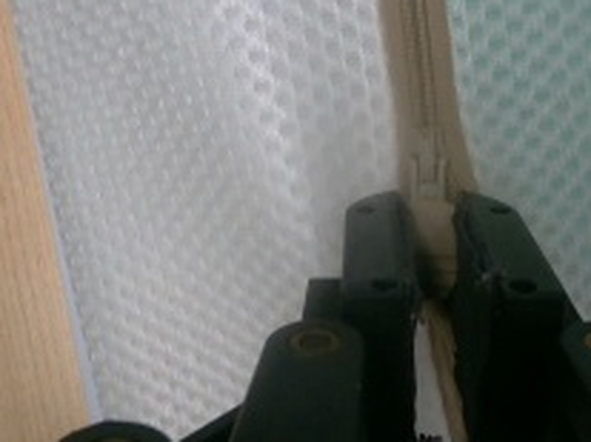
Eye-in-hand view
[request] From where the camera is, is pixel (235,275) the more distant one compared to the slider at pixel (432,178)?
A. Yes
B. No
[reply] A.
